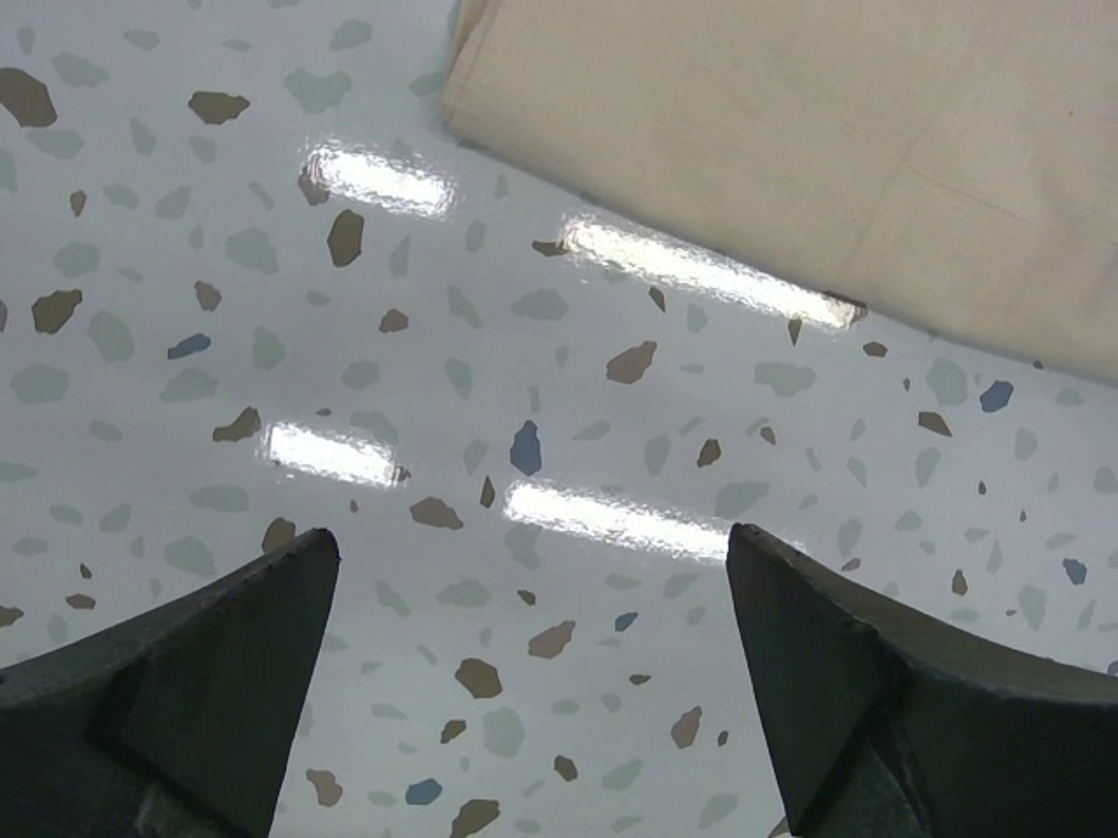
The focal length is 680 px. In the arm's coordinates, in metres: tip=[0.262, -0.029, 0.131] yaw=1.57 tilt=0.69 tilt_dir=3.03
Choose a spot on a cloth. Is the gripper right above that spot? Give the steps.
Cloth: pixel (902, 156)
Where the gripper would land: (516, 438)
Error right in the image ≈ 0.139 m
Error up in the image ≈ 0.105 m
Image right, in the arm's axes = (cos(yaw), sin(yaw)) = (cos(1.57), sin(1.57)) = (0.001, 1.000)
Image up, in the arm's axes = (-sin(yaw), cos(yaw)) = (-1.000, 0.001)
Move = error right * image right + error up * image up = 0.139 * (0.001, 1.000) + 0.105 * (-1.000, 0.001) = (-0.105, 0.139) m
New position = tip + move = (0.262, -0.029) + (-0.105, 0.139) = (0.157, 0.110) m
Length of the move = sqrt((-0.105)^2 + 0.139^2) = 0.174 m
Lined up (within 0.02 m)? 0.174 >= 0.02, so no
